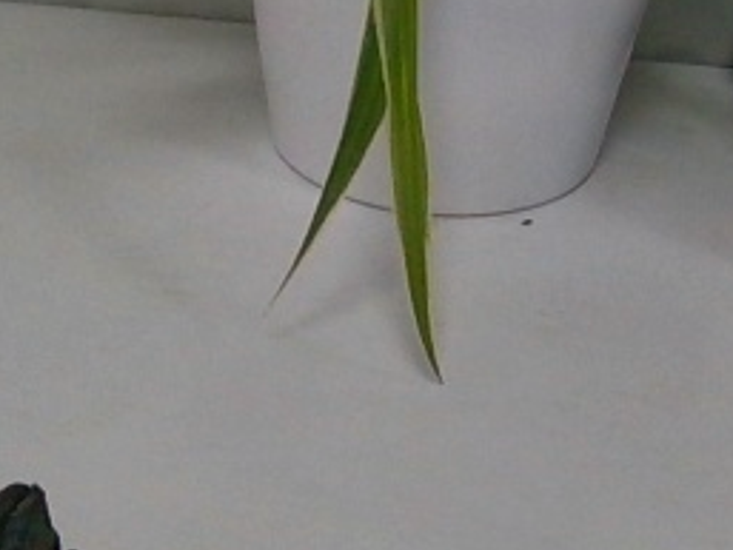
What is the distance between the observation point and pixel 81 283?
39.0 centimetres

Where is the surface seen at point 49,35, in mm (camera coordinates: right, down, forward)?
(-163, -123, 599)

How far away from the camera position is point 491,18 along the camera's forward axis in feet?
1.234

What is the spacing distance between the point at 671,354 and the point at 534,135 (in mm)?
99

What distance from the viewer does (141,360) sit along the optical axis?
35.4 centimetres

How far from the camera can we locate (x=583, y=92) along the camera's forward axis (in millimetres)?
419

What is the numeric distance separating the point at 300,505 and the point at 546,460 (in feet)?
0.236

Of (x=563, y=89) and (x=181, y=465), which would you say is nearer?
(x=181, y=465)

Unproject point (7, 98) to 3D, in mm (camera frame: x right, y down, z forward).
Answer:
(-163, -80, 527)

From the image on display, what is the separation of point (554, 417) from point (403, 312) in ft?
0.230

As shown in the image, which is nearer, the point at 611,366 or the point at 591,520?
the point at 591,520

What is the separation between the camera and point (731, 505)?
308 millimetres

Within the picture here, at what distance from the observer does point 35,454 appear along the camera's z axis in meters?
0.315

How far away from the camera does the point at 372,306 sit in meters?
0.385

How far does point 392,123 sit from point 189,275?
123 millimetres

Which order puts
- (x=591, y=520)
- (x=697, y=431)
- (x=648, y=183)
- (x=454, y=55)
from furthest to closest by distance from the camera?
(x=648, y=183)
(x=454, y=55)
(x=697, y=431)
(x=591, y=520)

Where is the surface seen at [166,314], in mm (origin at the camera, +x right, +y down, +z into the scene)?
(-65, 13, 377)

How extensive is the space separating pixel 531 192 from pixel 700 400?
121 millimetres

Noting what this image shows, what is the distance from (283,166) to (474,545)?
0.742 ft

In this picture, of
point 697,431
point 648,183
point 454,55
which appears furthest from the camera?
point 648,183

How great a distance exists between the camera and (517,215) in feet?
1.466

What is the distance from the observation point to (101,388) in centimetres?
34.1

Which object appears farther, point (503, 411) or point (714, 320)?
point (714, 320)
